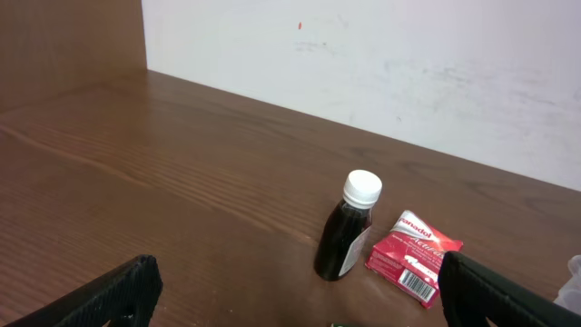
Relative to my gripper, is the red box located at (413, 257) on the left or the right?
right
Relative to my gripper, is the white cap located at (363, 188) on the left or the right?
right
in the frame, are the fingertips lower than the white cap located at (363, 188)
yes
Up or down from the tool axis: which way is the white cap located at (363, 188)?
down
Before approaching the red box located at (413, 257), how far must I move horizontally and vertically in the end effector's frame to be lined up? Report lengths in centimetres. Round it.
right by 12 centimetres and down by 14 centimetres
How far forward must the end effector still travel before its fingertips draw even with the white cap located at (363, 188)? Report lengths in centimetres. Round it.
14 centimetres
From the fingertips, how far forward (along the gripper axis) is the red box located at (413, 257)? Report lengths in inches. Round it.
6 inches
